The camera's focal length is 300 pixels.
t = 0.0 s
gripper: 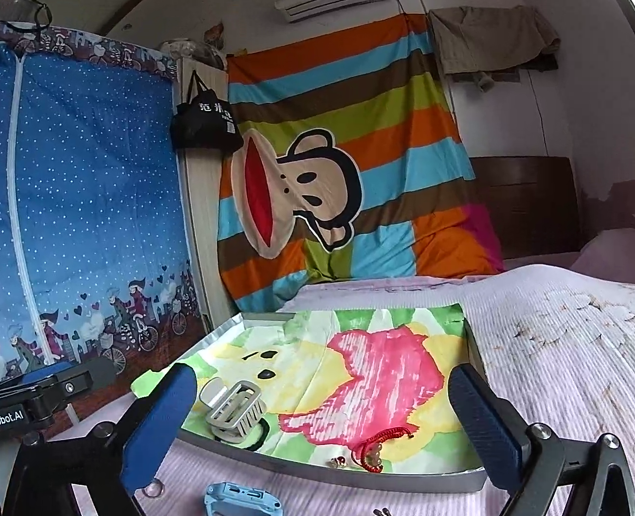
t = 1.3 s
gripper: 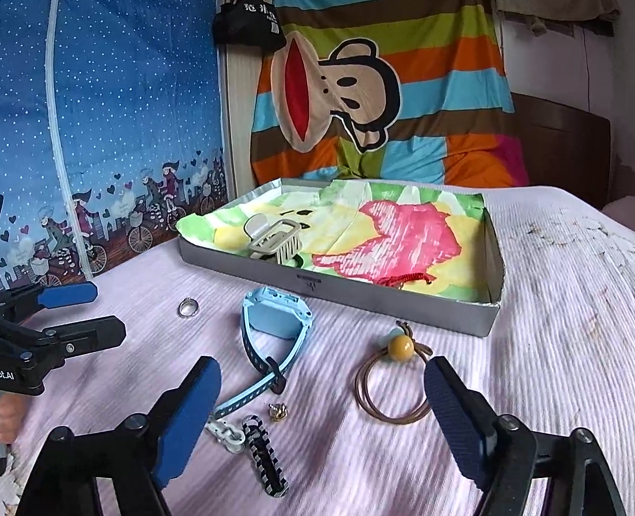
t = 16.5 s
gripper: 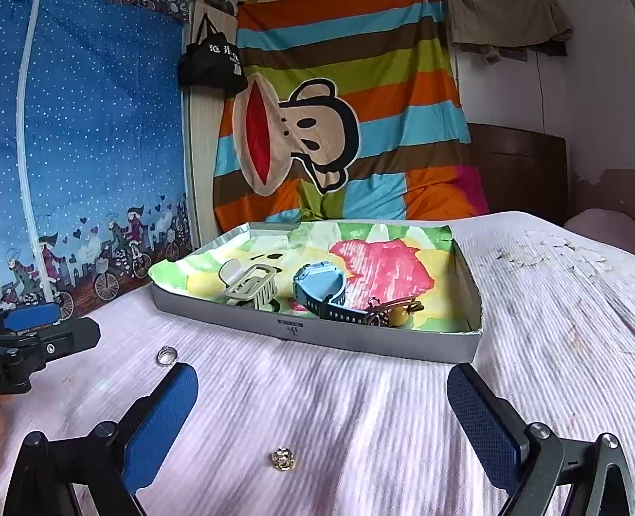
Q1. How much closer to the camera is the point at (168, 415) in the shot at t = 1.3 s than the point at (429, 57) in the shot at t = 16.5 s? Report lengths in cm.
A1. 119.7

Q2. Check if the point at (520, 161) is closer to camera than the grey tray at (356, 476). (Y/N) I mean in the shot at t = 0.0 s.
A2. N

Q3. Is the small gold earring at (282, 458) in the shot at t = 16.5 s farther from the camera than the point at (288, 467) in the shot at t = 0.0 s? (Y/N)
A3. N

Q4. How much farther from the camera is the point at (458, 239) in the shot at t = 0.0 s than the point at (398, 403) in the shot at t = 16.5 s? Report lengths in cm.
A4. 97.8

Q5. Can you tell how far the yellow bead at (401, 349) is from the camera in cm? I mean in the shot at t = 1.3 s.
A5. 18.5

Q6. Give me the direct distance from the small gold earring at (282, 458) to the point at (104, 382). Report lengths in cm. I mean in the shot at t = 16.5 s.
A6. 16.5

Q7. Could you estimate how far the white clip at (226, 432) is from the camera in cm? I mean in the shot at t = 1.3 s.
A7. 15.7

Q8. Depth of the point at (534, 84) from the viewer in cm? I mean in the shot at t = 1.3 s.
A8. 105.8

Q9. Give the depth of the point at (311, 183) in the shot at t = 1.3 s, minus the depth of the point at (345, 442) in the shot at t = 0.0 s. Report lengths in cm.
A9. 27.0

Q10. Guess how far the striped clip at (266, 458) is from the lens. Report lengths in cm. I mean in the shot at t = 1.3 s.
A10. 14.3

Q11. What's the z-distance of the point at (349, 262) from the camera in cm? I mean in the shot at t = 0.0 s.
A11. 126.4

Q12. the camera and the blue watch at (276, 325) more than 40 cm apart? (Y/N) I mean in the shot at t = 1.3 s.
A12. N

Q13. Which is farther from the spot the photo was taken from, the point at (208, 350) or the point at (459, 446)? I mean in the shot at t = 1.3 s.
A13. point at (208, 350)

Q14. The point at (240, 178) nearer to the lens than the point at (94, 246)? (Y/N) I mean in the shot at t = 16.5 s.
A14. N

